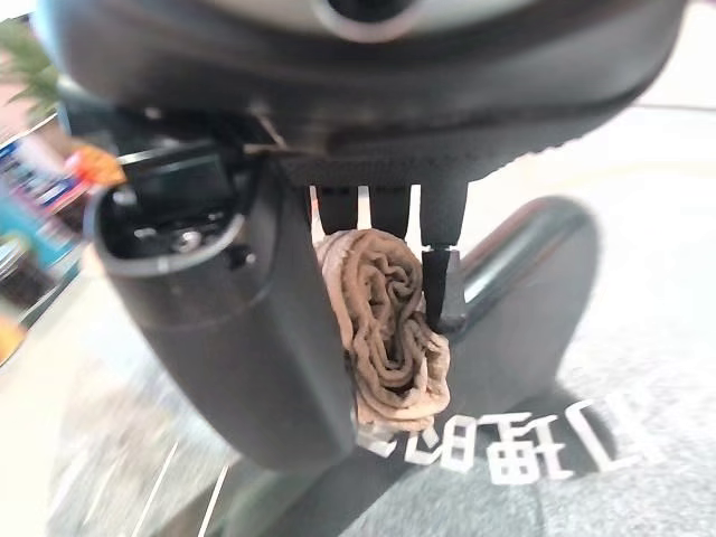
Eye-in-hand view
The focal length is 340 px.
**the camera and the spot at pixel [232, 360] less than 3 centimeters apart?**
No.

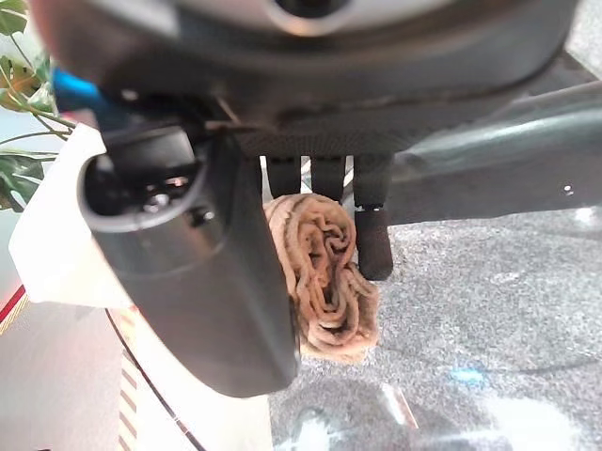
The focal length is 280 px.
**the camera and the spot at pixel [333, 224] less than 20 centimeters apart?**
Yes.

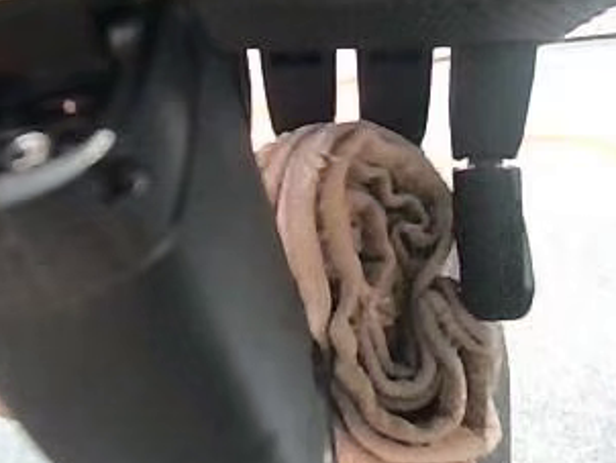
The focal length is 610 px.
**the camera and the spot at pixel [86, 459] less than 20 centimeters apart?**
Yes.

